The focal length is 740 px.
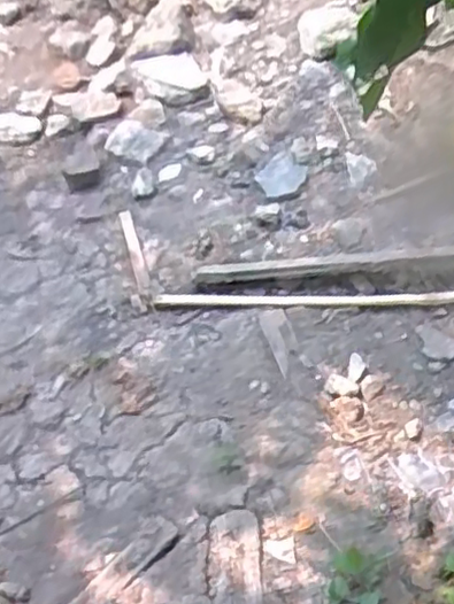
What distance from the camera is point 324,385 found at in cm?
106.8

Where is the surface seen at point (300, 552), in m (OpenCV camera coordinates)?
(0.089, 0.308, 0.866)

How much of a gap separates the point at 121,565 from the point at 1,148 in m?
0.859

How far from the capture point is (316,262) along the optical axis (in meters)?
1.221

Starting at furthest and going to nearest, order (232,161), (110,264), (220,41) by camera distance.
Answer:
(220,41), (232,161), (110,264)

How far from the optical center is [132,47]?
1613mm

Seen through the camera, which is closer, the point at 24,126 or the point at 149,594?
the point at 149,594

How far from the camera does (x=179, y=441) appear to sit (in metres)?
1.022

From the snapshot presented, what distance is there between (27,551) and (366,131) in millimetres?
960

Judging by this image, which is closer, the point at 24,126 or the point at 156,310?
the point at 156,310

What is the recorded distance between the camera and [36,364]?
111.7 cm

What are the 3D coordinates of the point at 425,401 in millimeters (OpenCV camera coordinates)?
(294, 146, 1063)

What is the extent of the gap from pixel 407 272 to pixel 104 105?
26.28 inches

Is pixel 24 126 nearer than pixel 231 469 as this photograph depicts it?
No

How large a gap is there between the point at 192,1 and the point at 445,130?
2.099ft

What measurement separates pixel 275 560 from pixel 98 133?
89.8cm

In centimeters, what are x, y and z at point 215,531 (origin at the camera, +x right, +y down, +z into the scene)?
(-1.6, 28.7, 89.6)

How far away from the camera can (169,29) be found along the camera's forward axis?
1623 mm

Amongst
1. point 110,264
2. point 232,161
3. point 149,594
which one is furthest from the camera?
point 232,161

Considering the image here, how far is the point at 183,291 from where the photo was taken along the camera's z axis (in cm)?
121.0

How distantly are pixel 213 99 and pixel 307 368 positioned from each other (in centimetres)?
62.9

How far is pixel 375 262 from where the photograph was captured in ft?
3.916

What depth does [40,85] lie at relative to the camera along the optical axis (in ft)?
5.192
